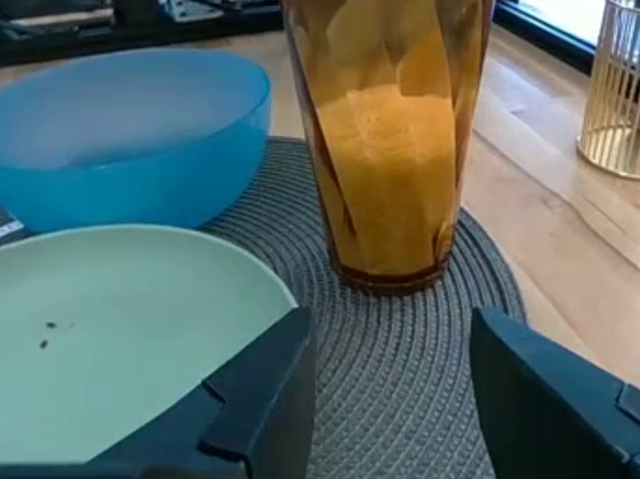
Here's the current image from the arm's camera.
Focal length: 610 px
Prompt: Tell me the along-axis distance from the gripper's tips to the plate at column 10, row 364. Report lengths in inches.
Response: 5.2

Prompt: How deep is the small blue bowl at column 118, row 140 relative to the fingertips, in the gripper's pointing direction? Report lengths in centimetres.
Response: 33.1

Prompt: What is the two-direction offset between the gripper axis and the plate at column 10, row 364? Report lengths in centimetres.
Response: 16.2 left, 8.8 down

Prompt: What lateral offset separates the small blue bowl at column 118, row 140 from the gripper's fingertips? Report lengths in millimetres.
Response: 178 left

